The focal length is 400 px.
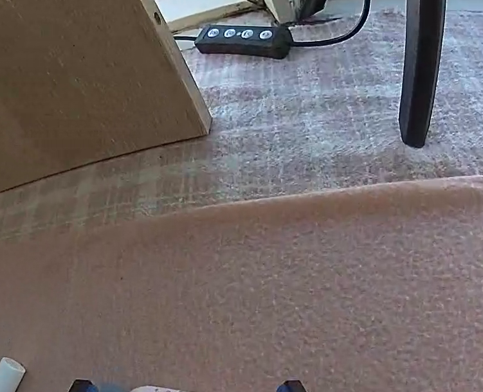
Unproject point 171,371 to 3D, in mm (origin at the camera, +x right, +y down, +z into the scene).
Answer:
(-30, 76, 158)

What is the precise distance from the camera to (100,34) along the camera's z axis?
0.184 m

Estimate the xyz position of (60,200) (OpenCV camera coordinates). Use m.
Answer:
(-0.119, -0.001, 0.246)

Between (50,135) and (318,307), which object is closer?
(318,307)

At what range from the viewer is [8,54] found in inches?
7.42

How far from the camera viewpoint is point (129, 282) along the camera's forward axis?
19.1 centimetres

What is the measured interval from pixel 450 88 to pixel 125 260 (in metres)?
0.207

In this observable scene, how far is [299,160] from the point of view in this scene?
202mm

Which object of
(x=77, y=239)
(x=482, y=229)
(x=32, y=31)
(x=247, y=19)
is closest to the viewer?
(x=482, y=229)

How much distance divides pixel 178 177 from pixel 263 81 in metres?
0.082

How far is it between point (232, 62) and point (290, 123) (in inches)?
3.07

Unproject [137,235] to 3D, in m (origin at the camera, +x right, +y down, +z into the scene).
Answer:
(-0.055, 0.020, 0.204)

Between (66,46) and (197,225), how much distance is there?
12.0 centimetres

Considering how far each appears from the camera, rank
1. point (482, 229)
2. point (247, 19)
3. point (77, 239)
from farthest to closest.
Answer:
point (247, 19)
point (77, 239)
point (482, 229)

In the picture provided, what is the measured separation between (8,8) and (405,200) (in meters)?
0.217

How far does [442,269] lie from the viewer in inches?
5.85

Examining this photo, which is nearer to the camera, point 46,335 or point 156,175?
point 46,335

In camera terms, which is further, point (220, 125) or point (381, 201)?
point (220, 125)

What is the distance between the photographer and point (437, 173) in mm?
173

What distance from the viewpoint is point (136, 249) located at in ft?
0.656

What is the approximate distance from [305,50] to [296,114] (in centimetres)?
6.2

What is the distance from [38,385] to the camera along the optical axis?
173 mm

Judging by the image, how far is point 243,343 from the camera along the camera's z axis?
0.513 ft
